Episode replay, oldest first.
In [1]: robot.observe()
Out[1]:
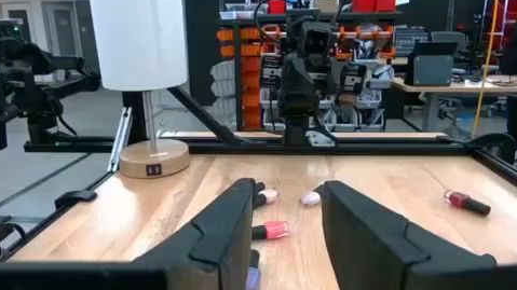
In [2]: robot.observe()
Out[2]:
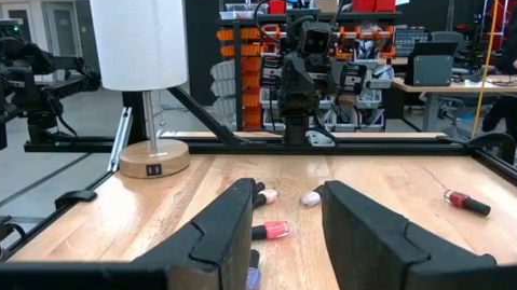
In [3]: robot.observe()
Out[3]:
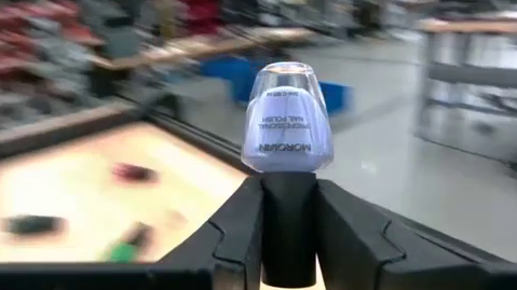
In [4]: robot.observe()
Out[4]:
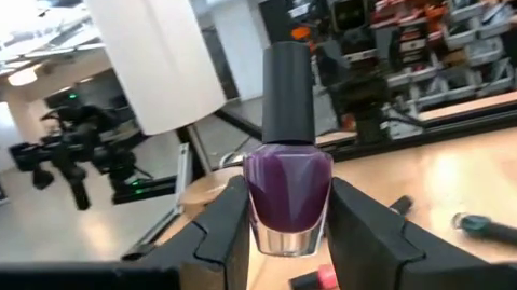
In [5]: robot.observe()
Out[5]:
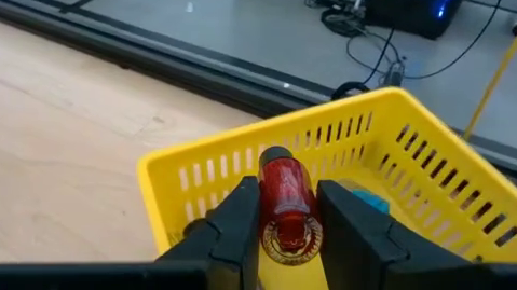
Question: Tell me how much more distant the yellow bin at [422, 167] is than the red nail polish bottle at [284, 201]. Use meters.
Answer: 0.10

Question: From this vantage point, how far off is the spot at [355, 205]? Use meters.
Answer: 0.08

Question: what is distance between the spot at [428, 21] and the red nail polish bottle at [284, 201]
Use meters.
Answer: 2.32

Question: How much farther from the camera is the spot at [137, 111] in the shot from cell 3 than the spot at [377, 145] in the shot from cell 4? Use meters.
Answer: 0.10

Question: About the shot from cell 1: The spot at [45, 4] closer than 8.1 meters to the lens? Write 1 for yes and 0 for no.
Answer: 1

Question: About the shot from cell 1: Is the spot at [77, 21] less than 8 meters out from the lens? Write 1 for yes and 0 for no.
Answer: 1

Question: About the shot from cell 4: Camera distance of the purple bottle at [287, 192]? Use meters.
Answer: 0.09

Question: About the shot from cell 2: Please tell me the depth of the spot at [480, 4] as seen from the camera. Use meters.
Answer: 4.38

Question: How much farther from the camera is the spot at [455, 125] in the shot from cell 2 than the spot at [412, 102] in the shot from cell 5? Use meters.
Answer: 3.24

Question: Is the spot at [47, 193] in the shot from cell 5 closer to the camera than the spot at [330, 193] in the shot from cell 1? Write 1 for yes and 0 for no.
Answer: 0

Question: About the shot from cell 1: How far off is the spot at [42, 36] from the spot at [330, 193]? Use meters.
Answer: 5.47

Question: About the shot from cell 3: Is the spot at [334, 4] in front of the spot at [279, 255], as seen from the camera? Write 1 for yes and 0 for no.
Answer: 0

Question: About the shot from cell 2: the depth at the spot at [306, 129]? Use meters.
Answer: 0.77

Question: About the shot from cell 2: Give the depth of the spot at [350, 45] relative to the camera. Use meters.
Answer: 2.28

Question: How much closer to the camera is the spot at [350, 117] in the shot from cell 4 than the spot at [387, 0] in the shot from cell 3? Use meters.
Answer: 4.34

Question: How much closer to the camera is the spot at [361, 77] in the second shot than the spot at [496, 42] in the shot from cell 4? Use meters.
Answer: 1.28

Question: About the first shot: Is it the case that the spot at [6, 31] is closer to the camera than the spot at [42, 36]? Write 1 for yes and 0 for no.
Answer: 1

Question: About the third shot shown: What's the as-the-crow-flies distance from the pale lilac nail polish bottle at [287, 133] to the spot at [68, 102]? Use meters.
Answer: 2.36

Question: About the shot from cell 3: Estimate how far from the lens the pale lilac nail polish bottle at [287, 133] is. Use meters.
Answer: 0.09

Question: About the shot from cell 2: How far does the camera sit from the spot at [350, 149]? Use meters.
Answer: 0.76

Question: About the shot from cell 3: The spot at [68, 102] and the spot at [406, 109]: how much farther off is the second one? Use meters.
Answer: 1.15

